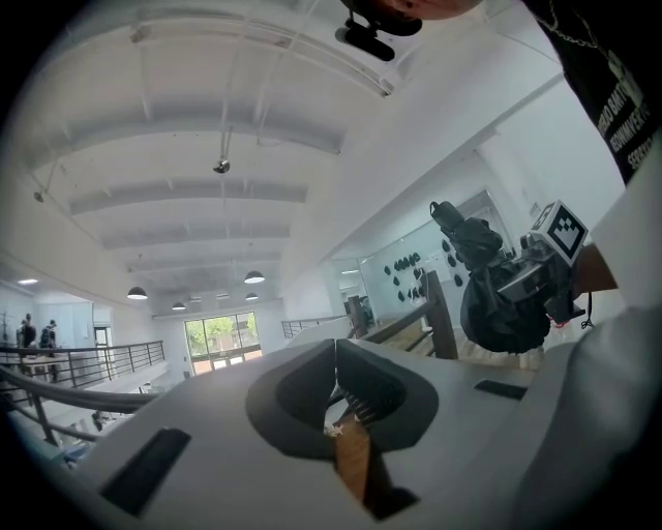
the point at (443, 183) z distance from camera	5.7 feet
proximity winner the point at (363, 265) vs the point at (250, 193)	The point at (250, 193)
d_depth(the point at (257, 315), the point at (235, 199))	9.0 feet
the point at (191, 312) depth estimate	14.4 feet
